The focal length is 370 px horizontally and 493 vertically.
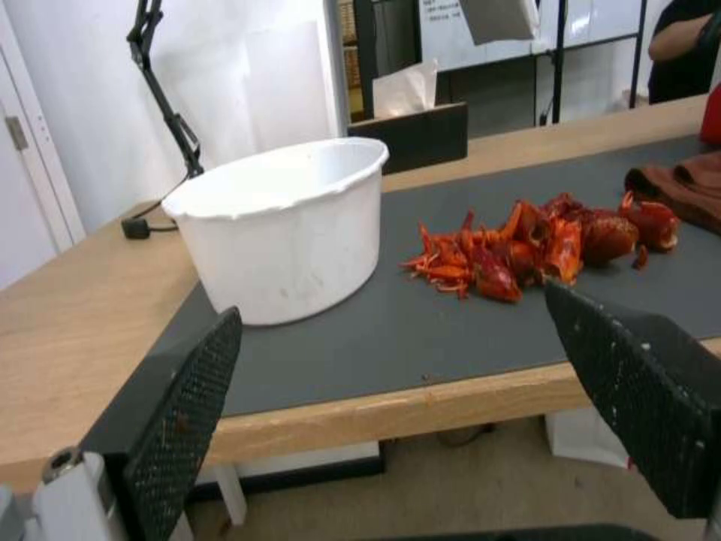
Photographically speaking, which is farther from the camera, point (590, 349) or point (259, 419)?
point (259, 419)

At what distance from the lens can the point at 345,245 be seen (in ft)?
1.133

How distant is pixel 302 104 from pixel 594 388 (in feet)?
2.587

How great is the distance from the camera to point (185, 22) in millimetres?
752

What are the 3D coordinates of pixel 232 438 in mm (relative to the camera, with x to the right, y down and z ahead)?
(-91, 89, 259)

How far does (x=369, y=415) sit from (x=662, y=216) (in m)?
0.305

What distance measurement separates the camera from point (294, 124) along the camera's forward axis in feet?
2.660

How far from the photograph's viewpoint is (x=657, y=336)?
80mm

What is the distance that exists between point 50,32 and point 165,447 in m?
0.994

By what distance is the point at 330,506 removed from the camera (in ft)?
3.393

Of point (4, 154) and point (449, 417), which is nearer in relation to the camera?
point (449, 417)

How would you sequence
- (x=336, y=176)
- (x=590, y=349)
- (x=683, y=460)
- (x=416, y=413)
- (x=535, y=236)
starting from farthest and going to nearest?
(x=336, y=176), (x=535, y=236), (x=416, y=413), (x=590, y=349), (x=683, y=460)

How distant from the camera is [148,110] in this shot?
31.68 inches

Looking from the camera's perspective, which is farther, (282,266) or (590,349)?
(282,266)

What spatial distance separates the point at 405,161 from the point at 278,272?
1.495 feet

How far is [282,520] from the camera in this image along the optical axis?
1020 millimetres

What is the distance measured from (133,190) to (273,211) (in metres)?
0.747

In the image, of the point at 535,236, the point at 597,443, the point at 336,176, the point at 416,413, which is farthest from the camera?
the point at 597,443

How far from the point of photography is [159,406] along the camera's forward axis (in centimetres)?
7.1

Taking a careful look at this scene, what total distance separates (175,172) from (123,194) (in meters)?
0.139

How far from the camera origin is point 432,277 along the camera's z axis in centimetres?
35.5

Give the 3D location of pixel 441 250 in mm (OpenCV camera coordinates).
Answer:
(82, -17, 367)

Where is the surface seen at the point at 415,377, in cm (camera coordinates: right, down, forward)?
(4.0, 5.6, 26.2)
